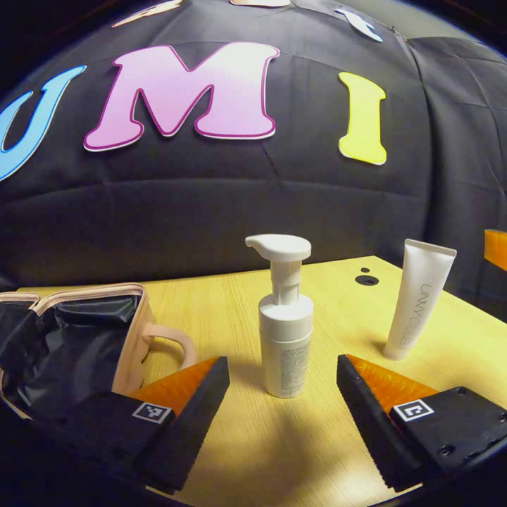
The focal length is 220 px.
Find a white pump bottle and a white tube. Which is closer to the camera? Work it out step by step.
White pump bottle: at (286, 307), depth ~ 15.1 cm
White tube: at (427, 258), depth ~ 19.7 cm
Depths: 15.1 < 19.7
Answer: white pump bottle
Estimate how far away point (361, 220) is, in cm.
54.1
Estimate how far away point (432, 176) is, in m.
0.565
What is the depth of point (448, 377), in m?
0.193
